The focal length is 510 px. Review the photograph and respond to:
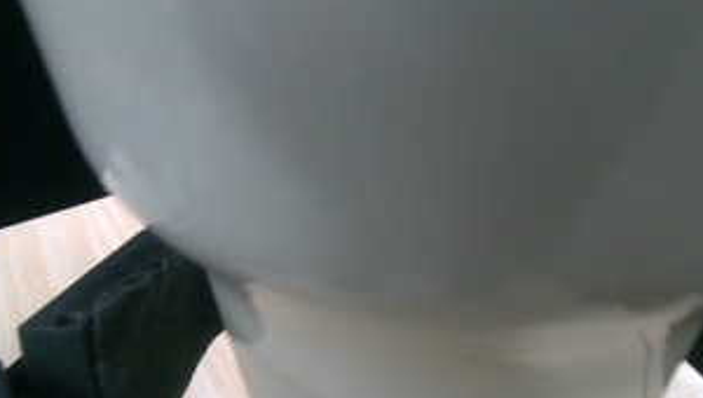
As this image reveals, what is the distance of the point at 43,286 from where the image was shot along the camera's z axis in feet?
0.840

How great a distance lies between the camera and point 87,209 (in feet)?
1.010

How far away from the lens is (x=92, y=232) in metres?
0.289

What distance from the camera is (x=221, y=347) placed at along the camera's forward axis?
218 mm

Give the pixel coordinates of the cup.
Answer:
[448,153]

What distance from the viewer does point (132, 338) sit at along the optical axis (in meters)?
0.068

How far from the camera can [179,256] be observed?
7.6 cm
